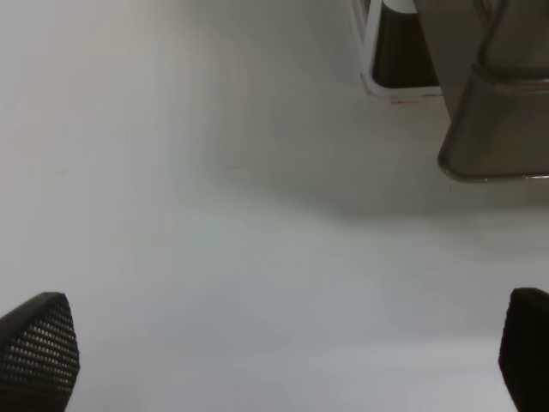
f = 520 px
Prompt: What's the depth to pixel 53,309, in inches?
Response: 4.3 in

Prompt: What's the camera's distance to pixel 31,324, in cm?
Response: 10.2 cm

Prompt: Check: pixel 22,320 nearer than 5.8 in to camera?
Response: yep

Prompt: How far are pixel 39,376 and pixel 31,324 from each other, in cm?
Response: 1.1 cm

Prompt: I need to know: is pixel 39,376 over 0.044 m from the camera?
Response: yep

